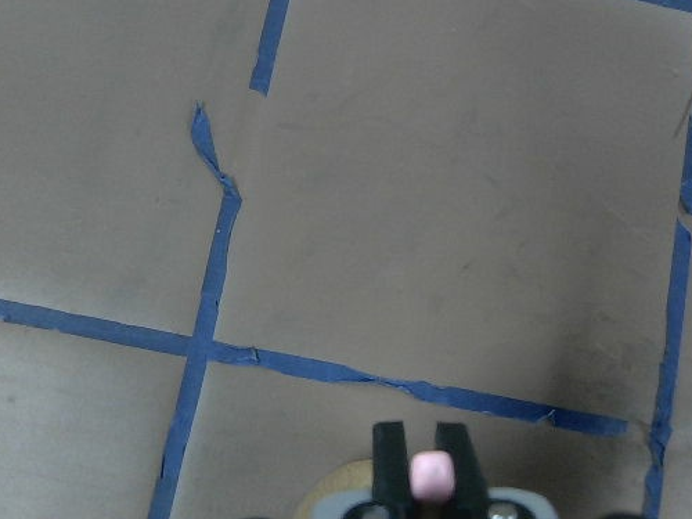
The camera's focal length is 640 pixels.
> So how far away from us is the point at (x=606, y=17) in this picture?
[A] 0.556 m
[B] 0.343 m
B
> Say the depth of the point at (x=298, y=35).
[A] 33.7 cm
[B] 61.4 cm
A
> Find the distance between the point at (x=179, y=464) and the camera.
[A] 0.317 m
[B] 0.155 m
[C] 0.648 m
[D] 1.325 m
A
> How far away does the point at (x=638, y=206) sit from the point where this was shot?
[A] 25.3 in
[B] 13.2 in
B
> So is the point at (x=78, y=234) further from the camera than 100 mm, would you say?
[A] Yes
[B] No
A
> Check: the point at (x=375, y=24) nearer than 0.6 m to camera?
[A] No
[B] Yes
B
